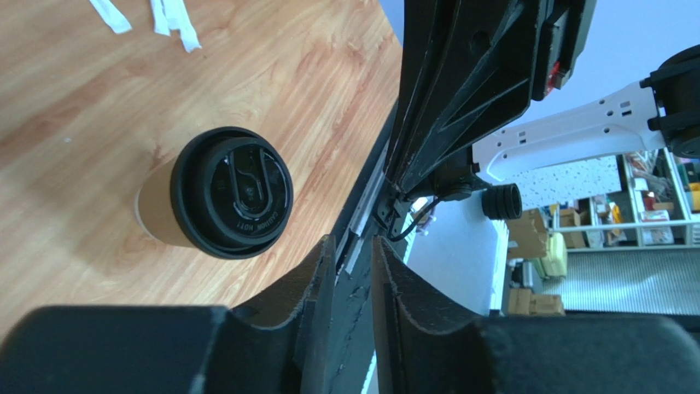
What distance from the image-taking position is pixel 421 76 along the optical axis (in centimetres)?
16.0

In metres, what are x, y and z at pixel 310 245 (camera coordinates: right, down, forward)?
(-0.053, 0.053, 0.421)

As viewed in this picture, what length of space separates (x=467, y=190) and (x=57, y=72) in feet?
1.485

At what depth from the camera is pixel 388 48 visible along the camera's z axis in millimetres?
639

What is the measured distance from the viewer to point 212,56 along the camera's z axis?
34.7 centimetres

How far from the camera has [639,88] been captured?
361 millimetres

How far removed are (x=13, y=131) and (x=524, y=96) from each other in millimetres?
307

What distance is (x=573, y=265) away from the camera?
419.6 cm

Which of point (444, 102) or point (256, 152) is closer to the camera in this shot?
point (444, 102)

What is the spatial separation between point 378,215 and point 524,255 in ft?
12.005

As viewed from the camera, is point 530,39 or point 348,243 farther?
point 348,243

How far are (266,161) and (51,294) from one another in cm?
16.3

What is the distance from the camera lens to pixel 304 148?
1.422 feet

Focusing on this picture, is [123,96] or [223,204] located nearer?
[223,204]

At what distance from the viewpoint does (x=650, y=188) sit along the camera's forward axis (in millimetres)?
3792

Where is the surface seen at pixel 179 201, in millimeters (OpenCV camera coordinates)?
(-100, 0, 202)

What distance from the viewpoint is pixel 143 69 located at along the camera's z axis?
0.963 ft

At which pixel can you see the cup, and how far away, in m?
[230, 193], 0.220 m
